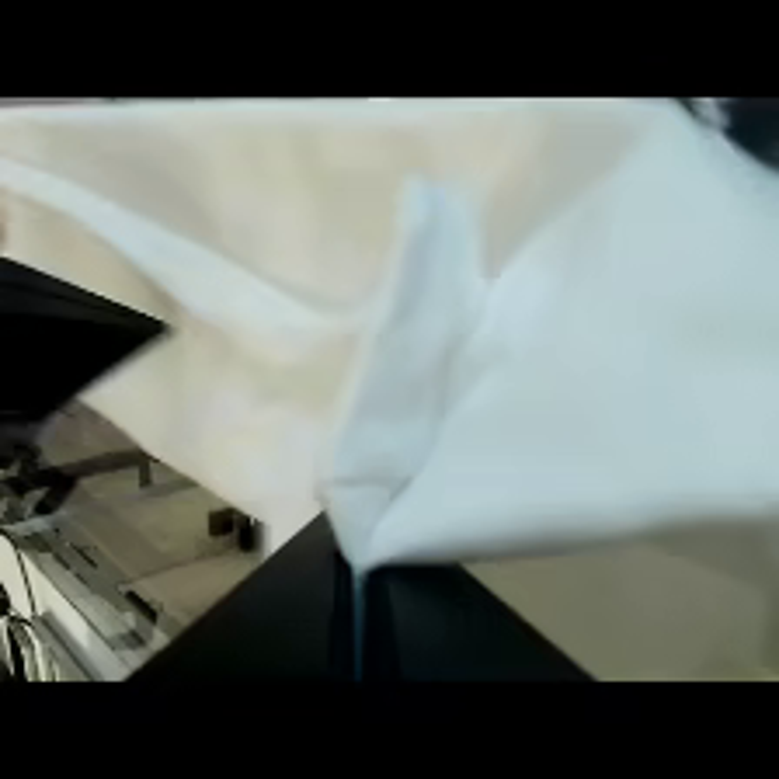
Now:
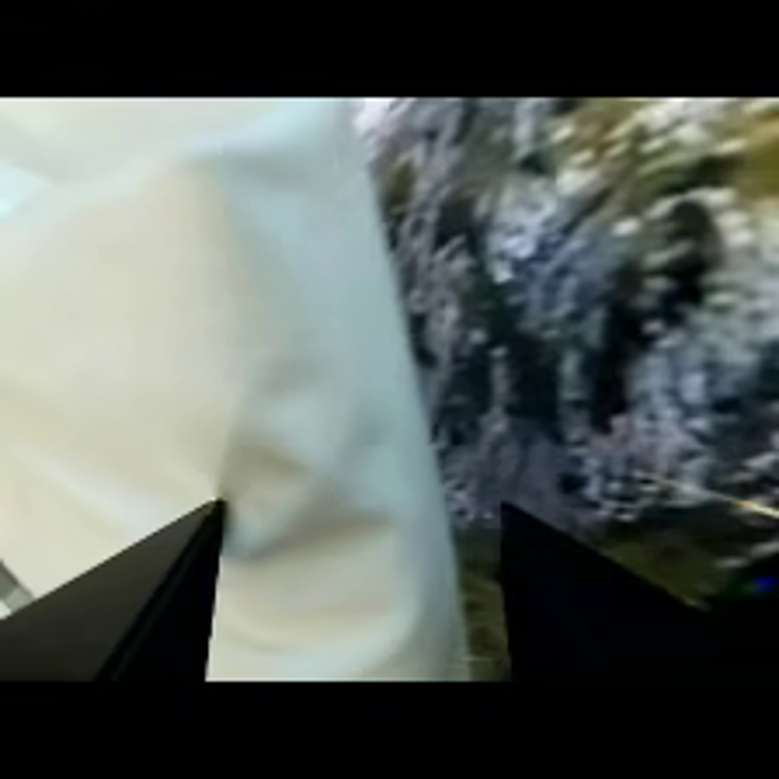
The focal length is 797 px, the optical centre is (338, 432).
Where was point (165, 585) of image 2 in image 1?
on the gripper
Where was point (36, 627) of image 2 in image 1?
on the gripper
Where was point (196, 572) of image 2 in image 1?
on the gripper
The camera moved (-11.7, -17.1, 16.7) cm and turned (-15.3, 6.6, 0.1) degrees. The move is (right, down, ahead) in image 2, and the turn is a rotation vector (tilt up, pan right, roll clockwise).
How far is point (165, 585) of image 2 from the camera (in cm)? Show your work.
In image 1: it moves with the camera, so can't triangulate
Depth by eye ≈ 12.9 cm
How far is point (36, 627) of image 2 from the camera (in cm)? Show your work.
In image 1: it moves with the camera, so can't triangulate
Depth by eye ≈ 10.9 cm
